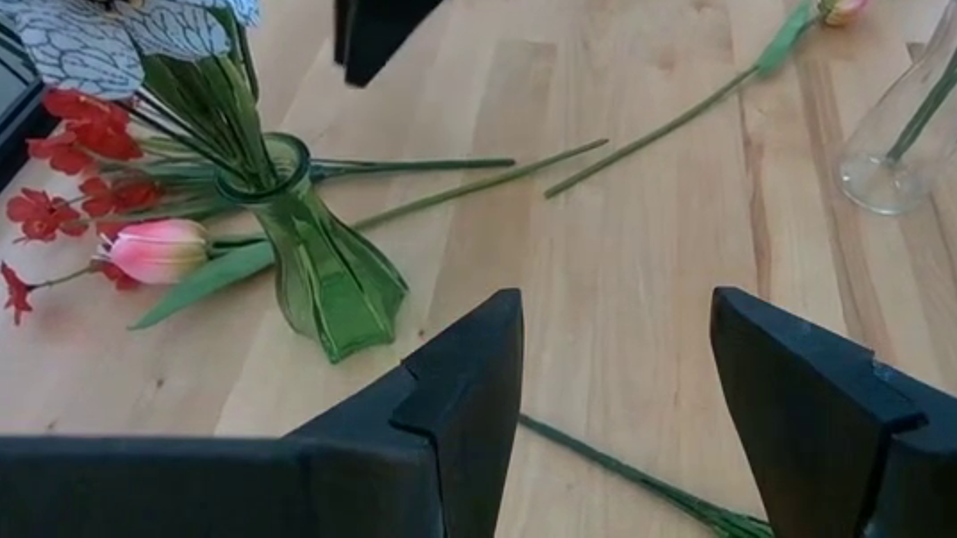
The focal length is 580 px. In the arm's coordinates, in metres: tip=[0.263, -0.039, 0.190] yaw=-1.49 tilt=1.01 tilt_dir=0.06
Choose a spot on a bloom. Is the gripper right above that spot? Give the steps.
Bloom: pixel (40, 210)
Going straight down, the gripper lands at: (567, 526)
Offset right in the image ≈ -0.314 m
Offset up in the image ≈ 0.162 m
Image right, in the arm's axes = (cos(yaw), sin(yaw)) = (cos(-1.49), sin(-1.49)) = (0.081, -0.997)
Image up, in the arm's axes = (-sin(yaw), cos(yaw)) = (0.997, 0.081)
Move = offset right × image right + offset up × image up = -0.314 × (0.081, -0.997) + 0.162 × (0.997, 0.081) = (0.136, 0.326) m
Target = tip + move = (0.263, -0.039) + (0.136, 0.326) = (0.399, 0.287) m
Distance to move = √(0.136² + 0.326²) = 0.353 m
Lined up (within 0.02 m)? 0.353 ≥ 0.02, so no
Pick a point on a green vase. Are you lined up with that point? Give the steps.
Green vase: pixel (340, 286)
Going straight down, the gripper lands at: (567, 526)
Offset right in the image ≈ -0.114 m
Offset up in the image ≈ 0.099 m
Image right, in the arm's axes = (cos(yaw), sin(yaw)) = (cos(-1.49), sin(-1.49)) = (0.081, -0.997)
Image up, in the arm's axes = (-sin(yaw), cos(yaw)) = (0.997, 0.081)
Move = offset right × image right + offset up × image up = -0.114 × (0.081, -0.997) + 0.099 × (0.997, 0.081) = (0.089, 0.122) m
Target = tip + move = (0.263, -0.039) + (0.089, 0.122) = (0.352, 0.083) m
Distance to move = √(0.089² + 0.122²) = 0.151 m
Lined up (within 0.02 m)? 0.151 ≥ 0.02, so no
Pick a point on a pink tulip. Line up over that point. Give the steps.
Pink tulip: pixel (158, 249)
Going straight down, the gripper lands at: (567, 526)
Offset right in the image ≈ -0.224 m
Offset up in the image ≈ 0.128 m
Image right, in the arm's axes = (cos(yaw), sin(yaw)) = (cos(-1.49), sin(-1.49)) = (0.081, -0.997)
Image up, in the arm's axes = (-sin(yaw), cos(yaw)) = (0.997, 0.081)
Move = offset right × image right + offset up × image up = -0.224 × (0.081, -0.997) + 0.128 × (0.997, 0.081) = (0.109, 0.234) m
Target = tip + move = (0.263, -0.039) + (0.109, 0.234) = (0.372, 0.195) m
Distance to move = √(0.109² + 0.234²) = 0.258 m
Lined up before moving (within 0.02 m)? 0.258 ≥ 0.02, so no
